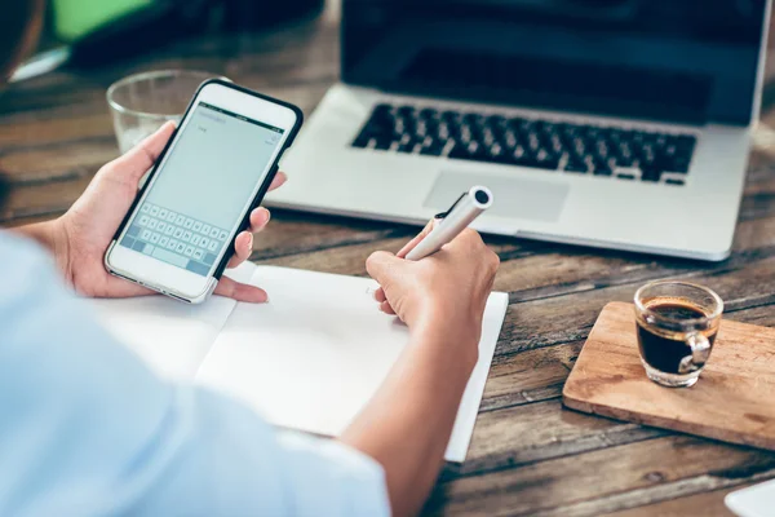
Operator: between the espresso glass cup at x=676, y=330 and the laptop keyboard at x=528, y=142 which is further from camera
Robot: the laptop keyboard
Operator: The notepad or the glass cup at x=151, y=101: which one is nearer the camera?
Robot: the notepad
Operator: I want to know how far the smartphone is from the camera.
Robot: ~92.2 cm
